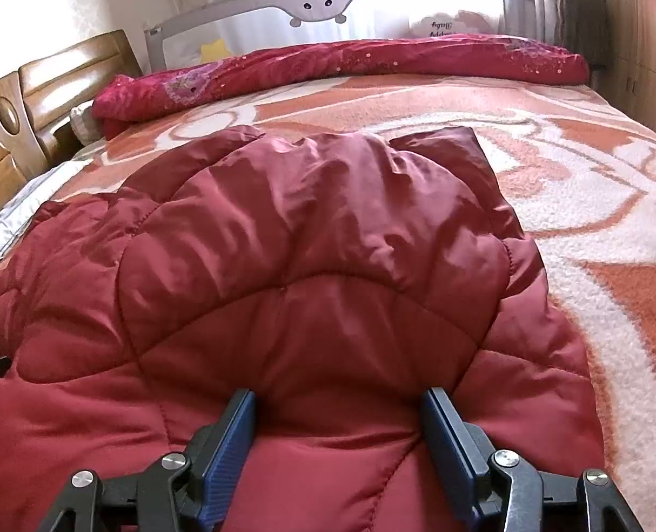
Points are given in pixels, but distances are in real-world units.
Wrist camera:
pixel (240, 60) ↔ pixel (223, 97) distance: 174 mm
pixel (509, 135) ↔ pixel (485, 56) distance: 598 mm
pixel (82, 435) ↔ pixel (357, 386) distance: 109 mm
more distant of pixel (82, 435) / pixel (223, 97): Pixel (223, 97)
